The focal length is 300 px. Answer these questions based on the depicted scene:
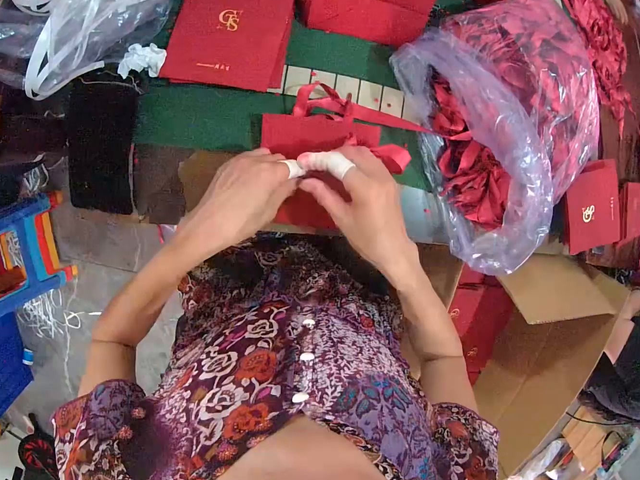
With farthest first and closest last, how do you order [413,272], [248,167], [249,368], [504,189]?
[504,189]
[413,272]
[248,167]
[249,368]

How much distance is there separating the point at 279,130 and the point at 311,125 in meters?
0.039

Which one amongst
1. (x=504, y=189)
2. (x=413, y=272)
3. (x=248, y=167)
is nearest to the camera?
(x=248, y=167)

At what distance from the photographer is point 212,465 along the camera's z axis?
0.147 metres

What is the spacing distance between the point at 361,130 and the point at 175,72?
0.241 m

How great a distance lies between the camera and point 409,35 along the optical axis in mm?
291

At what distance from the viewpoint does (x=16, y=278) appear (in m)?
0.703

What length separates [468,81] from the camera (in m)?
0.257

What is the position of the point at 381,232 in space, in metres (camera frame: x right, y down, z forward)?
(0.058, -0.007, 0.278)

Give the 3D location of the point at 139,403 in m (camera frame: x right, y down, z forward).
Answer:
(-0.160, 0.151, 0.205)

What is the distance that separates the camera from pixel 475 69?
26.4 cm

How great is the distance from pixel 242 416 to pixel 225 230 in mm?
161

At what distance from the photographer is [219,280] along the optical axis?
1.501 ft

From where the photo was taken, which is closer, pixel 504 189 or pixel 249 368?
pixel 249 368

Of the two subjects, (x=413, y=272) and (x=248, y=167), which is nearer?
(x=248, y=167)

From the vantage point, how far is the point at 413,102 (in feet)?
1.134

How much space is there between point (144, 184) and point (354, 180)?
0.285 meters

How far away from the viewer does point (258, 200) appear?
26.4 cm

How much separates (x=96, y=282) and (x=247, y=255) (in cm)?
89.2

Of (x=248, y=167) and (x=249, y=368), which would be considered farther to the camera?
(x=248, y=167)

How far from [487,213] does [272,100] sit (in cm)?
31.7

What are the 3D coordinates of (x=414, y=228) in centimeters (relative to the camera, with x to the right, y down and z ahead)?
(13.4, -1.6, 40.6)

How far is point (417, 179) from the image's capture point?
0.389 m
